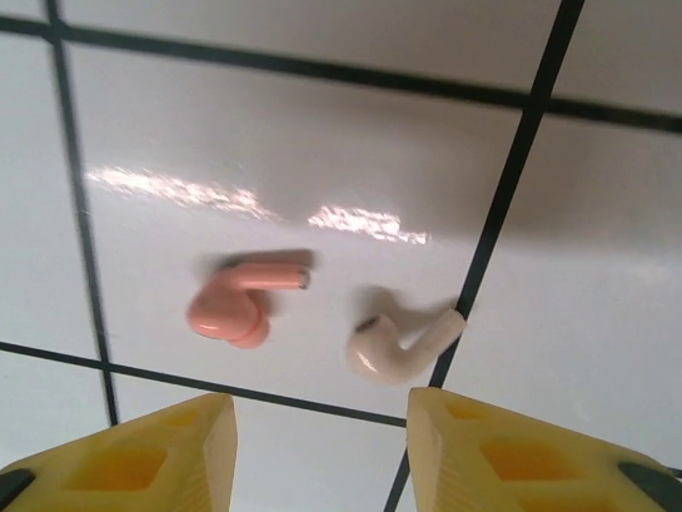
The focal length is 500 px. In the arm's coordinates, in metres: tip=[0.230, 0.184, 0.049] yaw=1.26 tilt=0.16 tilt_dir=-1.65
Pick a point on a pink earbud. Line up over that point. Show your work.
Pink earbud: at (237, 306)
Where the gripper would land: (341, 293)
Offset right in the picture ≈ -0.026 m
Offset up in the picture ≈ 0.001 m
Picture right, in the arm's axes = (cos(yaw), sin(yaw)) = (cos(1.26), sin(1.26)) = (0.306, 0.952)
Picture up, in the arm's axes = (-sin(yaw), cos(yaw)) = (-0.952, 0.306)
Move = offset right × picture right + offset up × picture up = -0.026 × (0.306, 0.952) + 0.001 × (-0.952, 0.306) = (-0.009, -0.024) m
Target = tip + move = (0.230, 0.184) + (-0.009, -0.024) = (0.221, 0.160) m
Distance to move = √((-0.009)² + (-0.024)²) = 0.026 m
Lined up before moving (within 0.02 m)? 0.026 ≥ 0.02, so no
